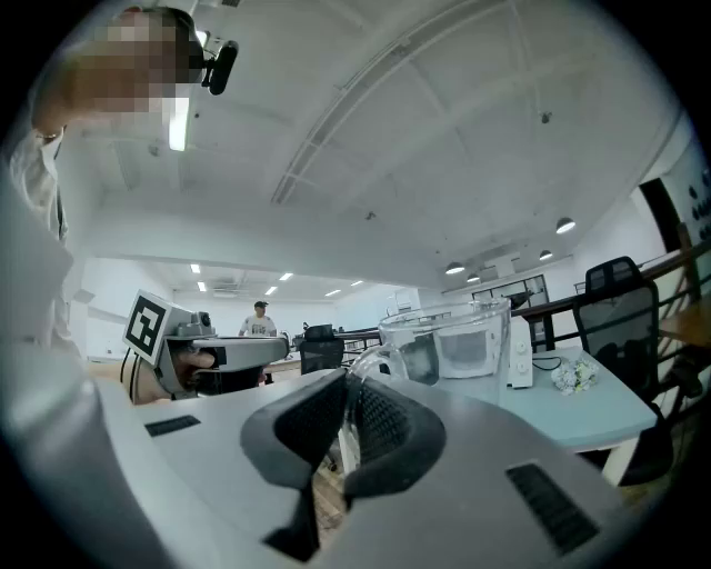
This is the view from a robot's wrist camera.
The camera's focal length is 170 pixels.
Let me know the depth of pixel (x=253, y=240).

8.0 ft

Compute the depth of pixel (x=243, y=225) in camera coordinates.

7.7 ft

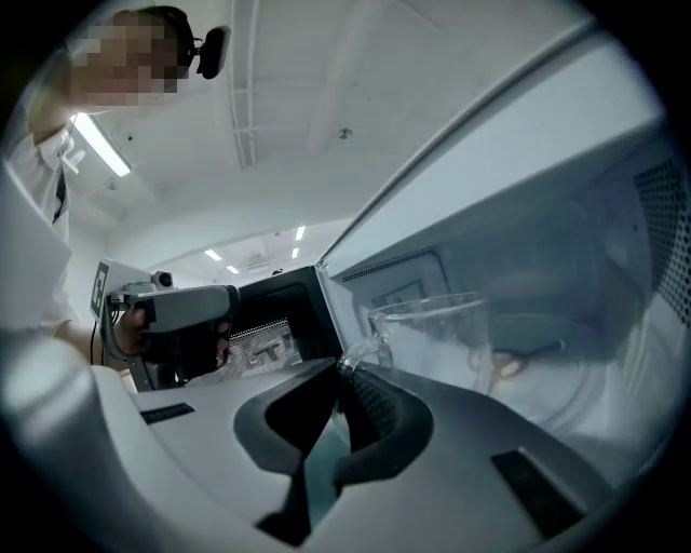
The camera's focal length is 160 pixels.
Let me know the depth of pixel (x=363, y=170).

9.6 ft

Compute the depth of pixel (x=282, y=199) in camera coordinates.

8.1 ft

